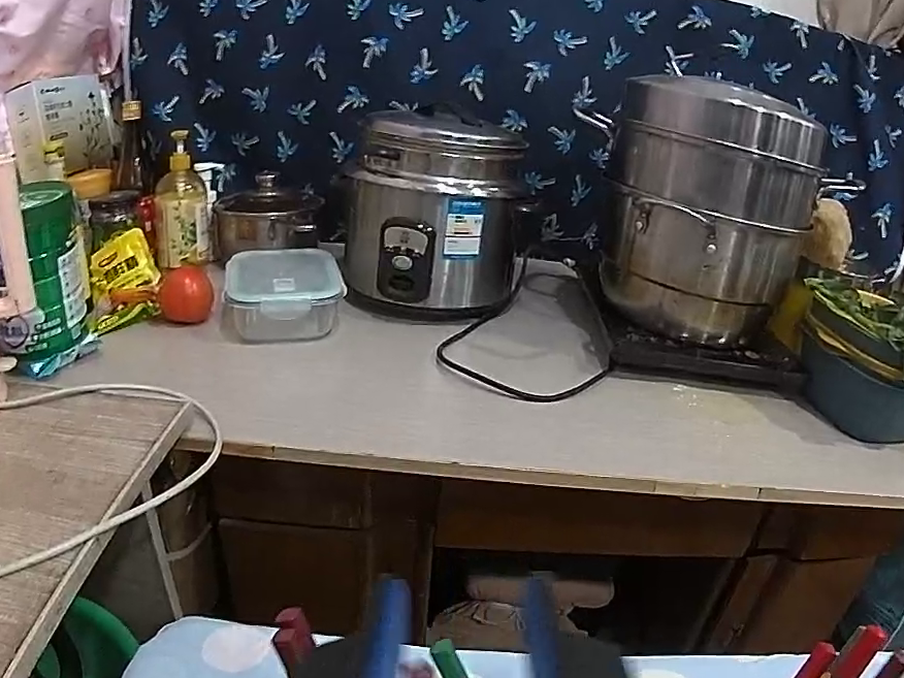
Q1. Which way in the image would the tomato at (185, 294) need to slide to cover the rice cooker, left or right?
[A] right [B] left
A1. A

Q2. To push the steel steamer pot at (708, 210) out of the shot without it ever being centred, should the camera turn right or left?
[A] left [B] right
A2. A

Q3. Which way should the wrist camera pan, right or left, to push the lidded box at (283, 292) out of the image soonest?
[A] right [B] left
A3. A

